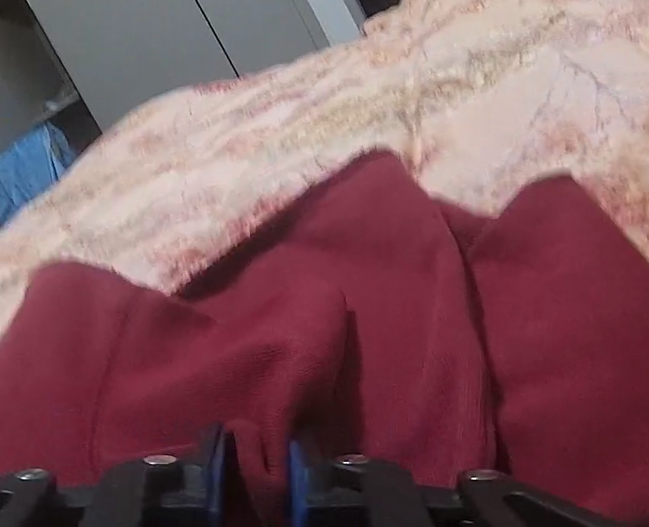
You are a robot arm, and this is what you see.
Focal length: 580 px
camera range to point column 350, row 15 (m): 2.76
measured distance point column 350, row 15 to point column 437, row 181 (m): 2.68
point column 592, row 387 to point column 566, row 144 dist (m): 0.20
closest between point column 181, row 26 and point column 437, row 181: point column 437, row 181
